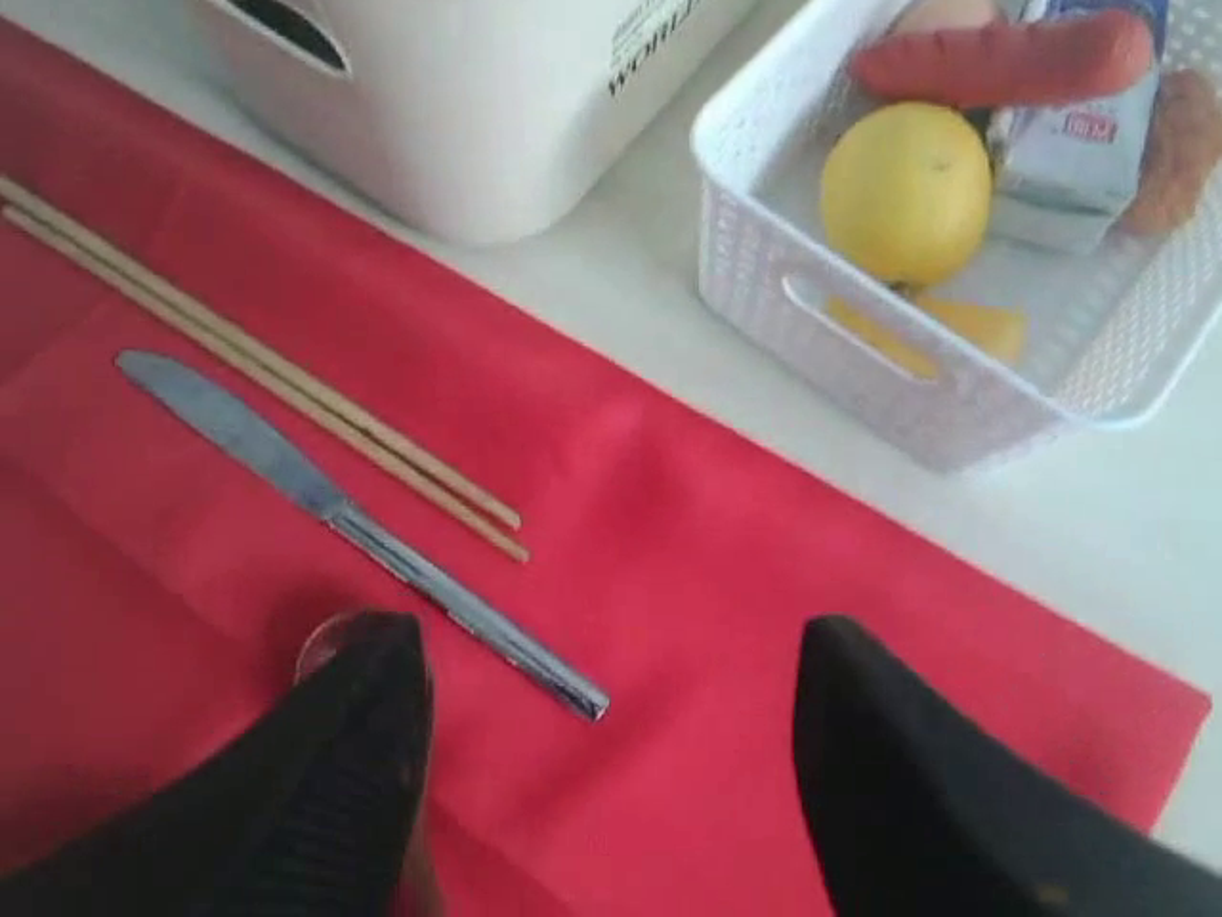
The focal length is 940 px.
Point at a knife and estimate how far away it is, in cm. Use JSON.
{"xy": [365, 533], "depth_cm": 31.3}
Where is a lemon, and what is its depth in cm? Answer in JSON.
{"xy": [907, 191], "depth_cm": 30.4}
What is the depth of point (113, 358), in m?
0.332
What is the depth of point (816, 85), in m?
0.328
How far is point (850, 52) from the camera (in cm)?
33.6
